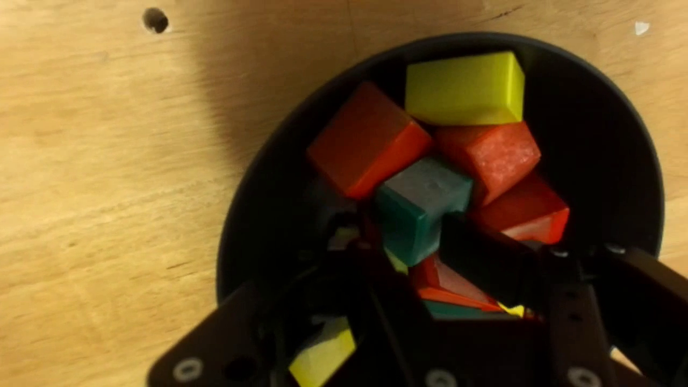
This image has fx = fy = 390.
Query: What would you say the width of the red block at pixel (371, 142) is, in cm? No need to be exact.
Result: Somewhere near 4 centimetres.
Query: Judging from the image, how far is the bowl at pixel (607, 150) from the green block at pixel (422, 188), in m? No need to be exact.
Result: It's about 0.07 metres.
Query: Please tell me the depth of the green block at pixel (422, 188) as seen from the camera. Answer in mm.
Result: 147 millimetres or so.
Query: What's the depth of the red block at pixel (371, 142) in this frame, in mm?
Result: Its depth is about 146 millimetres.
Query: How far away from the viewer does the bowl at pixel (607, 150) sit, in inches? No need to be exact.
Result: 6 inches from the camera.
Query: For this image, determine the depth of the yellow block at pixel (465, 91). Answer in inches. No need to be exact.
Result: Close to 5 inches.
